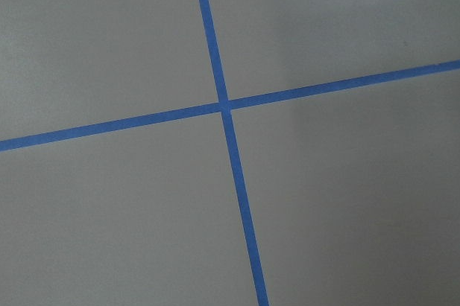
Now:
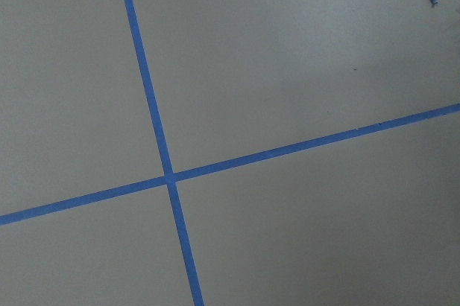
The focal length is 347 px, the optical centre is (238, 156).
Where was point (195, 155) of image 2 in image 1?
[254, 82]
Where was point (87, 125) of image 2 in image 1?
[136, 40]
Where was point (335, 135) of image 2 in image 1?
[411, 70]
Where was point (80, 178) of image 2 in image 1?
[127, 98]
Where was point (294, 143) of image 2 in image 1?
[364, 75]
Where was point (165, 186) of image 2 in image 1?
[219, 113]
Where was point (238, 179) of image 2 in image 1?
[300, 111]
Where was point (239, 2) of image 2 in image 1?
out of view
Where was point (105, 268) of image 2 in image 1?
[153, 196]
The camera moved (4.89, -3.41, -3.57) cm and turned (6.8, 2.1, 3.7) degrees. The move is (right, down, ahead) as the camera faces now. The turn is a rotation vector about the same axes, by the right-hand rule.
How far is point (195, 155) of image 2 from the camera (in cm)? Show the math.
Match in image 1: (254, 82)
Lens distortion: small
With the camera's turn undone = (254, 82) rotated by (-6.8, -2.1, -3.7) degrees = (238, 124)
Shift in x = 238 - 195 = 43 px
Pixels from centre = 238 - 238 = 0 px
Depth = (focal length × move right - pixels from centre × move ahead) / shift = (347 × 4.89 - 0 × (-3.57)) / 43 = (1696.83 - 0) / 43 = 1696.83 / 43 = 39.5 cm
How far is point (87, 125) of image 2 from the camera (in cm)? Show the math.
Match in image 1: (136, 40)
Lens distortion: small
With the camera's turn undone = (136, 40) rotated by (-6.8, -2.1, -3.7) degrees = (120, 90)
Shift in y = 90 - 125 = -35 px
Pixels from centre = 90 - 156 = -66 px
Depth = (focal length × move down - pixels from centre × move ahead) / shift = (347 × (-3.41) - (-66) × (-3.57)) / (-35) = (-1183.27 - 235.62) / (-35) = -1418.89 / (-35) = 40.5 cm
